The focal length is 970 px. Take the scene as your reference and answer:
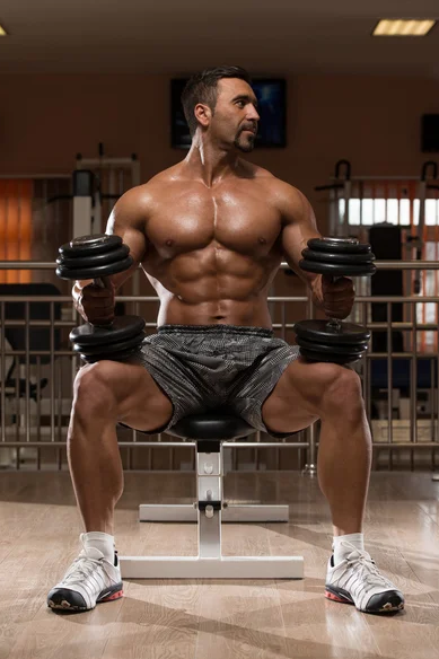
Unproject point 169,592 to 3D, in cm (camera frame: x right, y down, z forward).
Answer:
(-11, 59, 218)

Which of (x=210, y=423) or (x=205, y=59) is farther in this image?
(x=205, y=59)

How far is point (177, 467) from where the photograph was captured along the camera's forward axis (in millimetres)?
6524

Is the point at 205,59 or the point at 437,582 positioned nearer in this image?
the point at 437,582

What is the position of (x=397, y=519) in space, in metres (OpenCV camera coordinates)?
(0.58, 0.62, 3.15)

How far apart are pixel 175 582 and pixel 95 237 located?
2.77ft

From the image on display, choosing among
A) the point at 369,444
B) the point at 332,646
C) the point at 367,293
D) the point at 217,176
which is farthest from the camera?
the point at 367,293

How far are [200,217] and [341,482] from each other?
0.76 m

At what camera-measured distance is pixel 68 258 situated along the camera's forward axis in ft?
6.44

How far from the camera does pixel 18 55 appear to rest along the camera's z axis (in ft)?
26.0

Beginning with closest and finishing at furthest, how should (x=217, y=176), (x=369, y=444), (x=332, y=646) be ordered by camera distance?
(x=332, y=646) → (x=369, y=444) → (x=217, y=176)

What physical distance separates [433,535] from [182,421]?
104 cm

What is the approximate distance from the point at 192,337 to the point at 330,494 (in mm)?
508

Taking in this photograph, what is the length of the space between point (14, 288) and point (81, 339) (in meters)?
3.90

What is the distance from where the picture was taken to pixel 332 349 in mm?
2077

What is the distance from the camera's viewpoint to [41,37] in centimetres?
738

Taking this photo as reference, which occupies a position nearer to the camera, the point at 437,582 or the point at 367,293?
the point at 437,582

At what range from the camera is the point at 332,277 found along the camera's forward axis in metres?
2.06

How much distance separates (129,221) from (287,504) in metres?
1.33

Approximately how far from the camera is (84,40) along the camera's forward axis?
7.44 metres

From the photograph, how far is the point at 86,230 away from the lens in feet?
20.8

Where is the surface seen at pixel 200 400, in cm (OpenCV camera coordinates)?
(-5, 17, 229)

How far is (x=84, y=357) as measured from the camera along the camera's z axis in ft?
7.05
